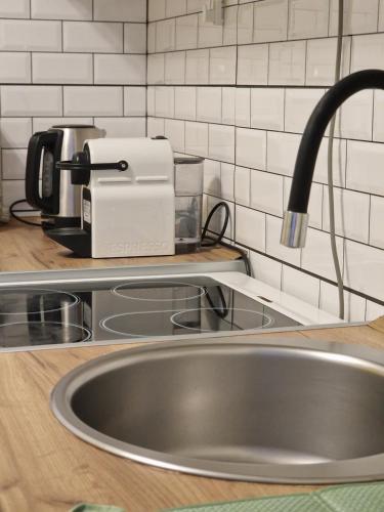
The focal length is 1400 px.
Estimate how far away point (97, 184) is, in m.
2.70
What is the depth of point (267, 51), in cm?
259.9
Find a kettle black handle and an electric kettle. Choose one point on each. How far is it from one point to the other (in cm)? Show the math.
Kettle black handle: at (35, 167), depth ≈ 295.0 cm
Electric kettle: at (54, 178), depth ≈ 297.7 cm
Gap across the image ≈ 4.4 cm
Depth gap = 297.7 − 295.0 = 2.7 cm
Straight-line distance = √(gap across the image² + depth gap²) = √(4.4² + 2.7²) = 5.2 cm
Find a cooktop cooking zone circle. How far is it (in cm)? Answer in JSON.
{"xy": [160, 289], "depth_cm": 256.8}
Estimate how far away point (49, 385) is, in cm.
199.6
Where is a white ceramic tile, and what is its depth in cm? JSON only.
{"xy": [62, 69], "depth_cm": 322.6}
